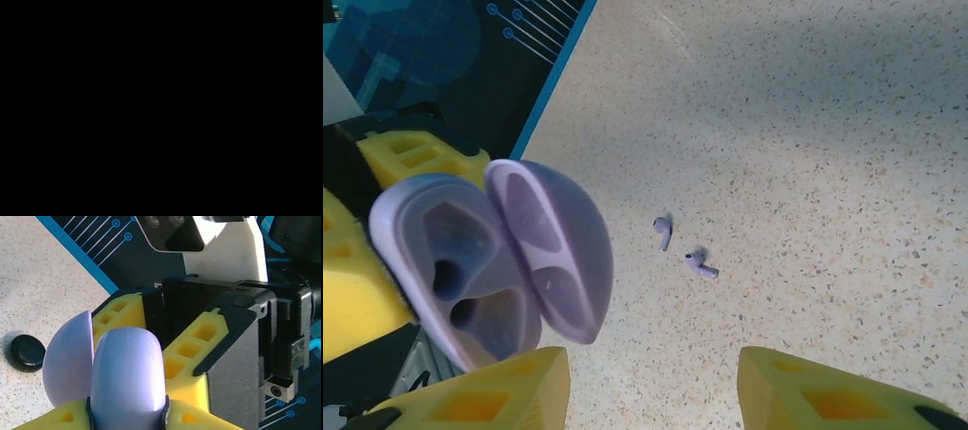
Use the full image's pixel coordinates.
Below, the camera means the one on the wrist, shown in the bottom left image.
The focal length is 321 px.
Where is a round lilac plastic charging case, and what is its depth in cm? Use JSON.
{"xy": [125, 378], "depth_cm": 7.8}
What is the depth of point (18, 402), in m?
0.350
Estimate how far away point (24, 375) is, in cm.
37.8
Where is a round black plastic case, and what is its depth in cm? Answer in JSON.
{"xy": [27, 351], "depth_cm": 37.7}
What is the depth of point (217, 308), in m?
0.144
